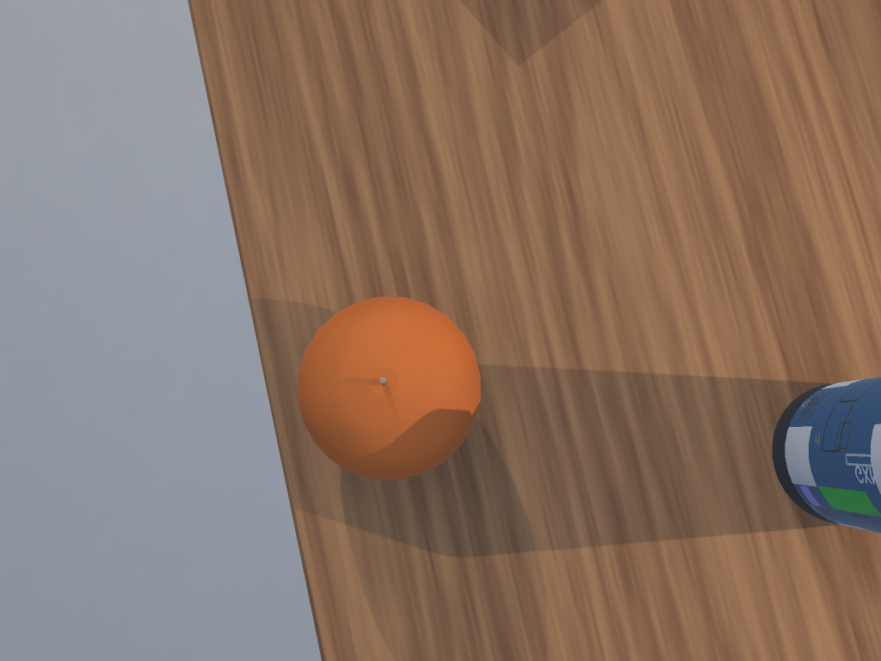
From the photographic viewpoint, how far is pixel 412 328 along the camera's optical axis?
33.3 cm

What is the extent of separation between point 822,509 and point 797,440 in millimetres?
31

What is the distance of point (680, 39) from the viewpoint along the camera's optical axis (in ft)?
1.37

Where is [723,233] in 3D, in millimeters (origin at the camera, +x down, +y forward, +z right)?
(-47, 405, 136)

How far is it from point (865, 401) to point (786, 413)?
6.9cm

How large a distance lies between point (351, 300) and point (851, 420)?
0.22m

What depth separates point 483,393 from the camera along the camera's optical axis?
0.39 meters

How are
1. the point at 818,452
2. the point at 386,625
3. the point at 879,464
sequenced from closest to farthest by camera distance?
the point at 879,464 < the point at 818,452 < the point at 386,625

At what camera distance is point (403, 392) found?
0.32 meters

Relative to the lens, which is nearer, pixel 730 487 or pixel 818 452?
pixel 818 452

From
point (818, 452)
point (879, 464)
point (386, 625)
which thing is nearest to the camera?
point (879, 464)

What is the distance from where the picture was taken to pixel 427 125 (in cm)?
41.1

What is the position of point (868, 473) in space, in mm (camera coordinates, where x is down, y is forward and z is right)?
(52, 305, 155)

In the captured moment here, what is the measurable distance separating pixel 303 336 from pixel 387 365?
86 mm

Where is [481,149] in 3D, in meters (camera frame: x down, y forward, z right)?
(-0.088, 0.410, 0.020)

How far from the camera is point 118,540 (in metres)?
1.30

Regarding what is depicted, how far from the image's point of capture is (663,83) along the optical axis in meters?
0.41

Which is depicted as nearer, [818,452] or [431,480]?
[818,452]

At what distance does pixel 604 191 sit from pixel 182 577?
1.10 metres

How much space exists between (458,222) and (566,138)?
0.07 metres

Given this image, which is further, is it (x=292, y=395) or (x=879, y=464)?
(x=292, y=395)

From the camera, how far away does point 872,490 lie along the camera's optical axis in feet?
1.00

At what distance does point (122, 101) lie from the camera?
4.569 ft
